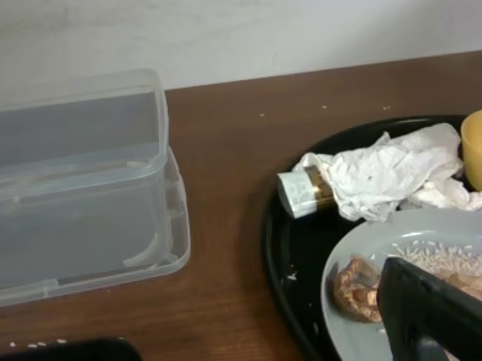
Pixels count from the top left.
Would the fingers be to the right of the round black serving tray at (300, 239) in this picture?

no

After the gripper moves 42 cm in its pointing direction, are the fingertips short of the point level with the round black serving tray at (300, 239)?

no

